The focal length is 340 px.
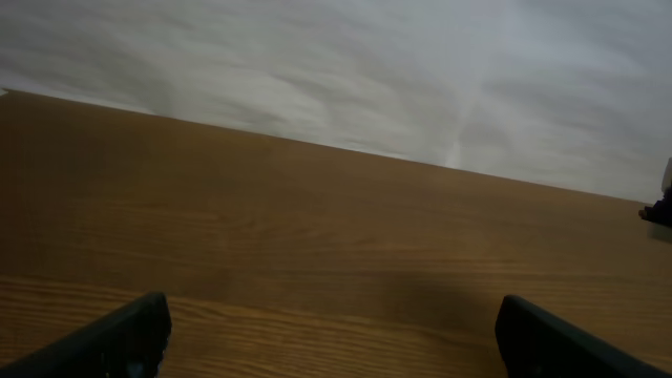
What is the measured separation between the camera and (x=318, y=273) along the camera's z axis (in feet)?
1.161

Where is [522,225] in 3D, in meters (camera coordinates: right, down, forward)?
(0.300, 0.055, 0.527)

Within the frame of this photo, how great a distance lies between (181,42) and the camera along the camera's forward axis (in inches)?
21.70

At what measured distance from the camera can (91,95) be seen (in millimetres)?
593

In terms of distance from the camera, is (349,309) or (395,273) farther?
(395,273)

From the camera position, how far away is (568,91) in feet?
1.931

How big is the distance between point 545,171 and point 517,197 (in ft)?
0.395

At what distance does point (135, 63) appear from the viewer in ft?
1.860

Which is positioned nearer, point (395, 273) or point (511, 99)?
point (395, 273)

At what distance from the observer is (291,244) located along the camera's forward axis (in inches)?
15.18

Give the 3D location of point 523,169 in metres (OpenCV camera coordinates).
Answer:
(0.382, -0.041, 0.668)

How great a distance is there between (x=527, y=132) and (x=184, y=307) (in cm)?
63.2

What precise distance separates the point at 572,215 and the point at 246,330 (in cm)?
58.6

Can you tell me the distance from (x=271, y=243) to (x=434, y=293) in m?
0.184

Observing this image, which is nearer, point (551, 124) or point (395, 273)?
point (395, 273)

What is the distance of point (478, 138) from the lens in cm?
63.4

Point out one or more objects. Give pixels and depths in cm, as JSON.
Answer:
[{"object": "pale wall", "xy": [366, 63], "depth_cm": 56.8}]

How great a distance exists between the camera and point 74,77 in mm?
577
